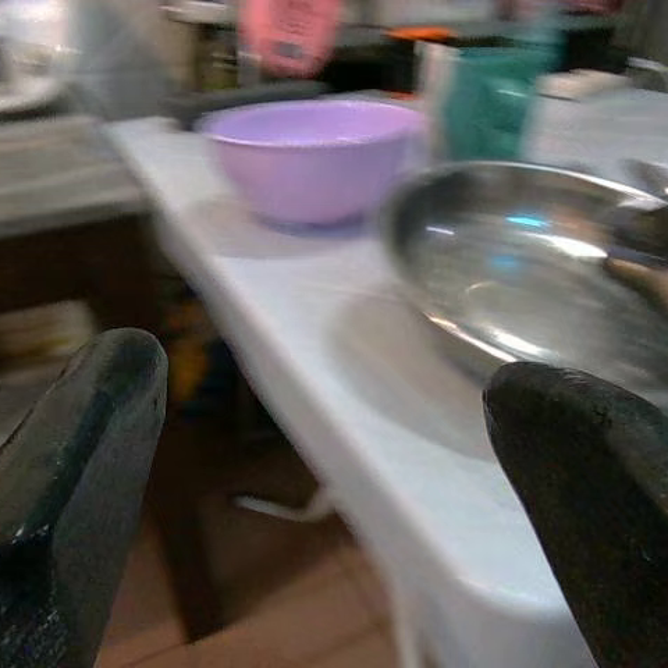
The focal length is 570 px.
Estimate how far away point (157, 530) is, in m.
0.72
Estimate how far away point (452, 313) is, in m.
0.25
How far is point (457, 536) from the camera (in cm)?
16.4
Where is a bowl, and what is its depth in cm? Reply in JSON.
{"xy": [313, 160], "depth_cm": 31.6}
